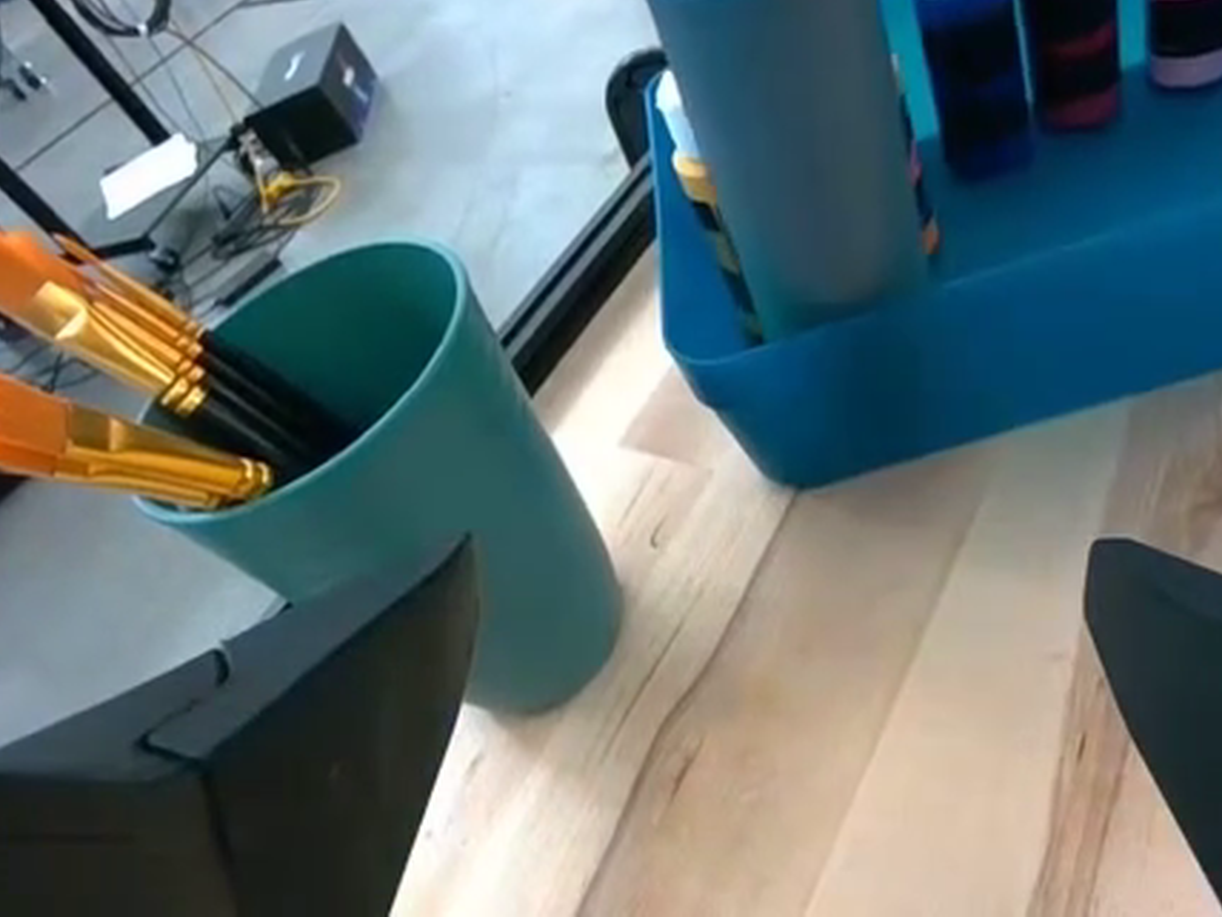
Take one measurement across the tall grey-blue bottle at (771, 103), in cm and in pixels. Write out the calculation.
Actual size ≈ 4.9 cm
Opposite edges: (689, 120), (897, 78)
Apparent size = √((897 - 689)² + (120 - 78)²) = 212 px
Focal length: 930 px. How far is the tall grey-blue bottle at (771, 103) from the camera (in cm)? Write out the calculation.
Depth = focal length × actual size / apparent size = 930 × 4.9 / 212 = 21.5 cm
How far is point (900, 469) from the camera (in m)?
0.282
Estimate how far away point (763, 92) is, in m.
0.200
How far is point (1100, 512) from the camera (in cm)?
25.0
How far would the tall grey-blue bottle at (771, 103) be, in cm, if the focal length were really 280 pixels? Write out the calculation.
Depth = focal length × actual size / apparent size = 280 × 4.9 / 212 = 6.5 cm
